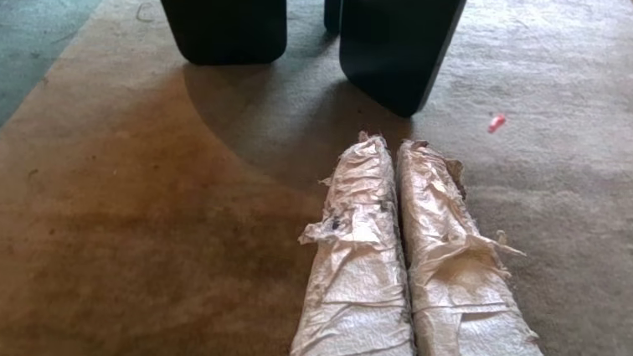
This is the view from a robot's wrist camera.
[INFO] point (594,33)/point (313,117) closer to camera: point (313,117)
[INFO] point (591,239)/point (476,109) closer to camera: point (591,239)
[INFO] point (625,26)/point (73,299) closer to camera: point (73,299)
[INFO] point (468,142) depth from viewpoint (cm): 107
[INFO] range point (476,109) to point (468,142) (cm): 12
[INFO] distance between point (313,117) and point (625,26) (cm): 96
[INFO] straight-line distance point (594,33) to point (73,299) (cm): 137
